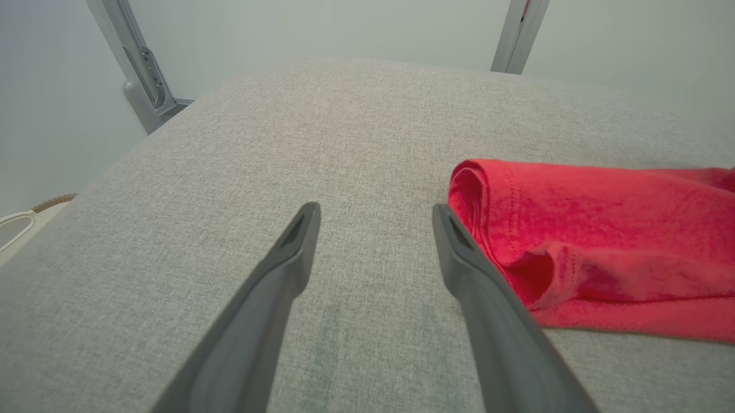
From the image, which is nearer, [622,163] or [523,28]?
[622,163]

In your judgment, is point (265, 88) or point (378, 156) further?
point (265, 88)

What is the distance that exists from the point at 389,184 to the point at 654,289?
0.512ft

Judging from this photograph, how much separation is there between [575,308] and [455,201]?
3.27 inches

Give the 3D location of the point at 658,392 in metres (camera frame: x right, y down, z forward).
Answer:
(0.133, 0.092, 0.117)

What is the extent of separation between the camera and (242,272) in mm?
155

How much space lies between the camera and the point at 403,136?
243 mm

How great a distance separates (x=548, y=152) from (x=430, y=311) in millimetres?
171

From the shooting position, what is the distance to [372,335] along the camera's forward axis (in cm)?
13.5

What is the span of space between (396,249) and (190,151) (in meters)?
0.20

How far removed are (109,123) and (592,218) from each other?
80.8cm

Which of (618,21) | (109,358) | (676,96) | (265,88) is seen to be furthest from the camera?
(676,96)

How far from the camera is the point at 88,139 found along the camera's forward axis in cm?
52.8

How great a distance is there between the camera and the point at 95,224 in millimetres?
183

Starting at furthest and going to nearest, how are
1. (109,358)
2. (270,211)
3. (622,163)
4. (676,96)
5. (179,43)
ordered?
1. (179,43)
2. (676,96)
3. (622,163)
4. (270,211)
5. (109,358)

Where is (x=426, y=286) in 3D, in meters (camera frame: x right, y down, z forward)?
(0.031, 0.050, 0.151)

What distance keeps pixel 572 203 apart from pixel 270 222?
180mm

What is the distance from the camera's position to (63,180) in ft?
1.61

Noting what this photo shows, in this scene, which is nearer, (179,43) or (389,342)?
(389,342)

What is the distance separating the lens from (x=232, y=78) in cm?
37.1

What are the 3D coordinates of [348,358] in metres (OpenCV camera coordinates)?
(-0.010, 0.077, 0.129)

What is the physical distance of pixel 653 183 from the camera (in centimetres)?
15.5

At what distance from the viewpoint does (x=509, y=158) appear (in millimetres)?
221
